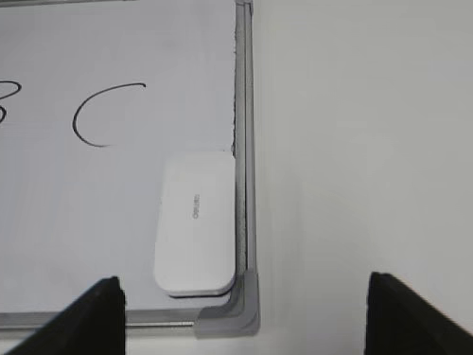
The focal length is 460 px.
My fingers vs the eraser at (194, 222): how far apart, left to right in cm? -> left 3.5
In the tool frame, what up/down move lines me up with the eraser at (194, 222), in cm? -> down 8.9
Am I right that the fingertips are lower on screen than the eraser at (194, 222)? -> yes
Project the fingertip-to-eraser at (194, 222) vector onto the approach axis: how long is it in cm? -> 23.3
